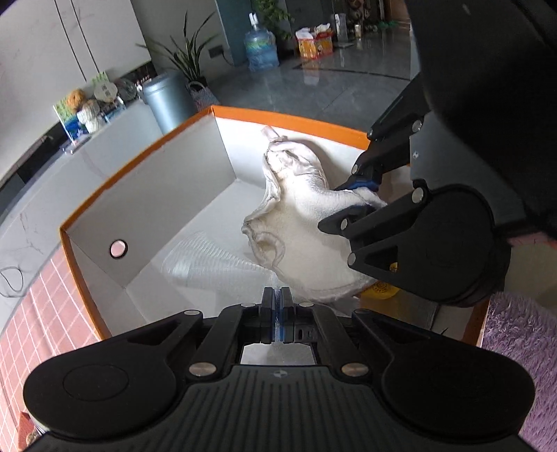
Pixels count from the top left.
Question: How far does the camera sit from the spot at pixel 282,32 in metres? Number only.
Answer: 1.903

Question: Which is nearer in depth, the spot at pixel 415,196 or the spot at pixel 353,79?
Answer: spot at pixel 415,196

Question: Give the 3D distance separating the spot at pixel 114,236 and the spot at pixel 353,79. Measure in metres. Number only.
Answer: 1.856

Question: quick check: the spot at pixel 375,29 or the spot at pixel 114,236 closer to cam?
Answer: spot at pixel 114,236

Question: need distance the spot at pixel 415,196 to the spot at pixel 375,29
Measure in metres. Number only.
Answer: 4.803

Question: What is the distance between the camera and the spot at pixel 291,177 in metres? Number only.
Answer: 0.211

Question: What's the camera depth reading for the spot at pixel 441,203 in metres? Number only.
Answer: 0.083

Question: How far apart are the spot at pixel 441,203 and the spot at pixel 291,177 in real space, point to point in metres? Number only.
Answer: 0.142

